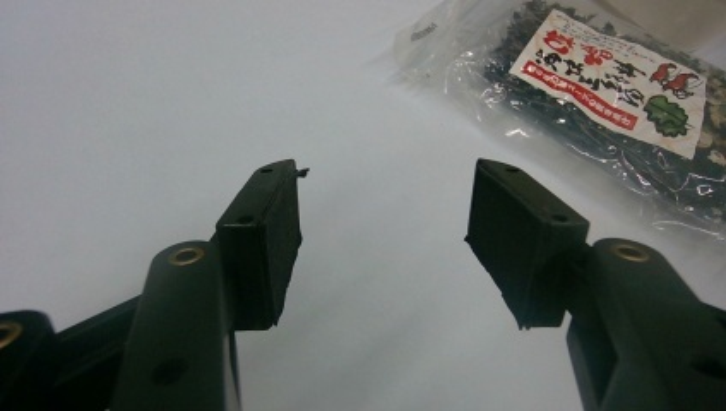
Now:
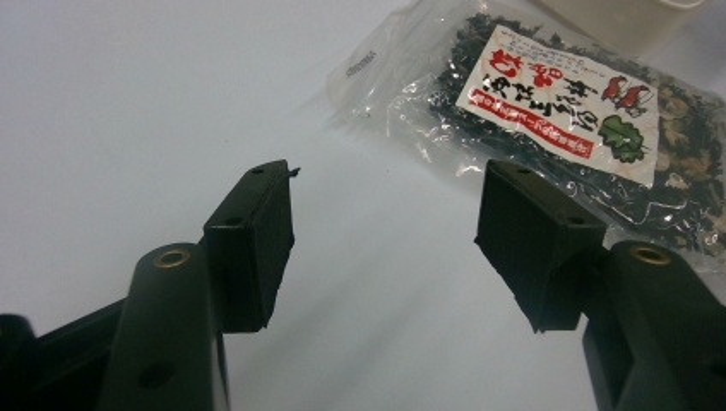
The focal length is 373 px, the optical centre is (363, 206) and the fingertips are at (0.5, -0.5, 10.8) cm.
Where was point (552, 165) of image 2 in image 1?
[595, 132]
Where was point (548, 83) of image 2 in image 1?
[598, 62]
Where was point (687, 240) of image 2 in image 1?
[723, 211]
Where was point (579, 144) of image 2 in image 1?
[624, 117]
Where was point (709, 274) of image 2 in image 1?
out of view
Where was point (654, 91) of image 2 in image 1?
[703, 80]
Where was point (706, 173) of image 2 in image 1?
out of view
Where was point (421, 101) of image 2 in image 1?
[477, 66]
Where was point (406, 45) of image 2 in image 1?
[466, 19]
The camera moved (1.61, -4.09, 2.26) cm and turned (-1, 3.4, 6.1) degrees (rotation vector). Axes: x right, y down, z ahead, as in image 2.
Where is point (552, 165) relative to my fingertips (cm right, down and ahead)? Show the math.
Match in image 1: (595, 132)
Lens distortion: small
With the camera's turn undone = (595, 132) rotated by (1, -3.4, -6.1) degrees = (557, 105)
Disparity in y = 105 - 165 = -60 px
Pixels from centre = 105 - 206 = -101 px
Depth = (focal length × move down - pixels from centre × move ahead) / disparity = (373 × (-4.09) - (-101) × 2.26) / (-60) = (-1525.57 - (-228.26)) / (-60) = -1297.31 / (-60) = 21.6 cm
Right of the camera = (x - centre x) × depth / focal length = (552 - 363) × 21.6 / 373 = 10.9 cm
Down from the camera = (y - centre y) × depth / focal length = (165 - 206) × 21.6 / 373 = -2.4 cm
Offset = (right, down, depth) - fingertips = (10.9, -2.4, 21.6) - (0.5, -0.5, 10.8) = (10.4, -1.9, 10.8) cm
Between the fingers? no
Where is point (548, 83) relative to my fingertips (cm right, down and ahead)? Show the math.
Match in image 1: (598, 62)
Lens distortion: small
With the camera's turn undone = (598, 62) rotated by (1, -3.4, -6.1) degrees = (553, 37)
Disparity in y = 37 - 83 = -46 px
Pixels from centre = 37 - 206 = -169 px
Depth = (focal length × move down - pixels from centre × move ahead) / disparity = (373 × (-4.09) - (-169) × 2.26) / (-46) = (-1525.57 - (-381.94)) / (-46) = -1143.63 / (-46) = 24.9 cm
Right of the camera ≈ 12.5 cm
Down from the camera ≈ -8.3 cm
Offset = (right, down, depth) - fingertips = (12.5, -8.3, 24.9) - (0.5, -0.5, 10.8) = (12.0, -7.8, 14.1) cm
Between the fingers? no
